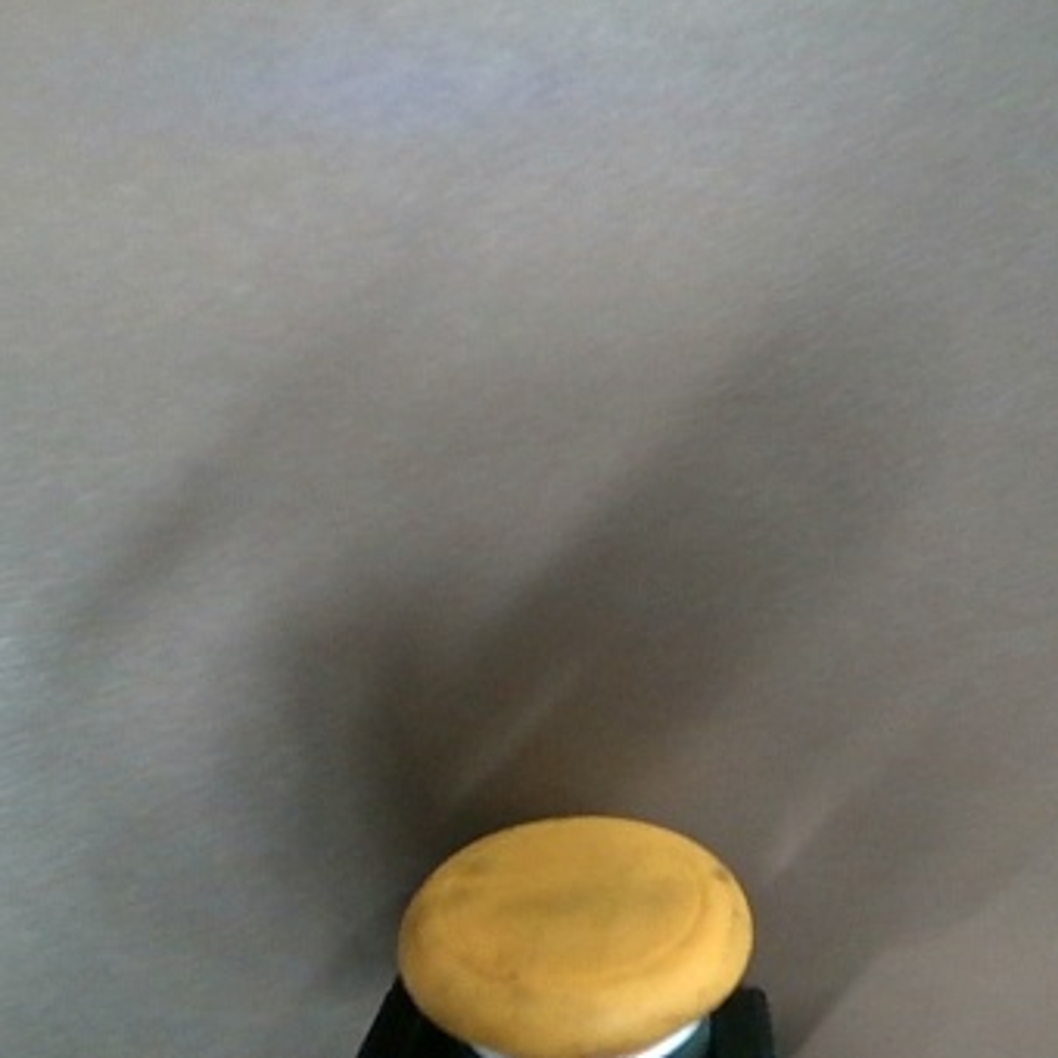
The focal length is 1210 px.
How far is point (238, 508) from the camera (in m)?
0.134
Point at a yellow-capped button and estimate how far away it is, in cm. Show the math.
Location: (567, 941)
Opposite edges: (411, 995), (739, 886)
Span in pixels = sqrt((739 - 411)^2 + (995 - 886)^2) = 346 px
Actual span ≈ 3.8 cm
Depth = focal length * actual span / span in pixels = 1210 * 3.8 / 346 = 13.3 cm
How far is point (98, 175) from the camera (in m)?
0.122
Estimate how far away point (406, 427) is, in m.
0.133
